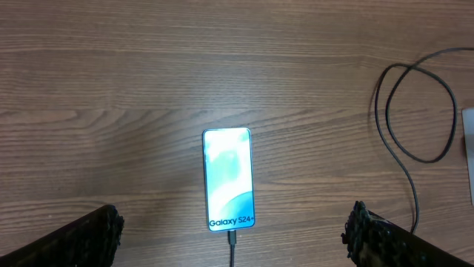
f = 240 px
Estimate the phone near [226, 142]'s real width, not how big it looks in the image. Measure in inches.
2.9 inches
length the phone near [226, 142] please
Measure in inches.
6.2 inches
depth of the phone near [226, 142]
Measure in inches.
14.9 inches
